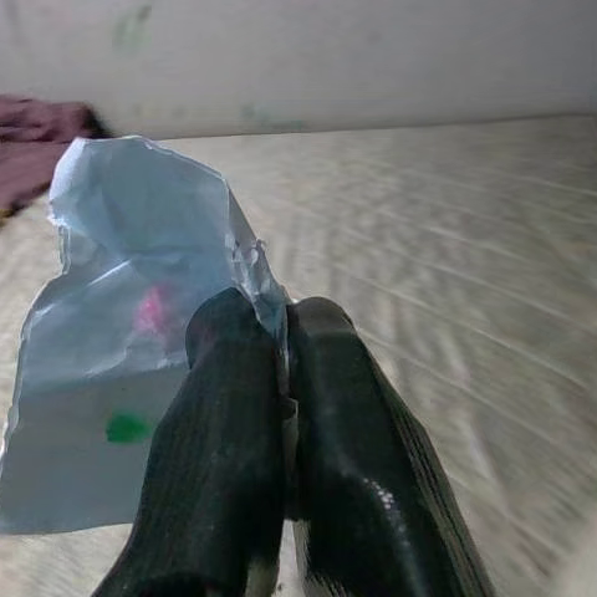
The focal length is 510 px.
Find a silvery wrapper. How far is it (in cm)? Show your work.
Pixel: (158, 236)
Edges: (115, 523), (188, 159)
Span in the image = √((188 − 115)² + (523 − 159)²) = 371 px
Actual span ≈ 8.7 cm
Distance from the camera = focal length × actual span ÷ span in the image = 510 × 8.7 ÷ 371 = 12.0 cm
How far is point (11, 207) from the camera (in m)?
1.047
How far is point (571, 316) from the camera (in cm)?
59.4
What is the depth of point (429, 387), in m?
0.521
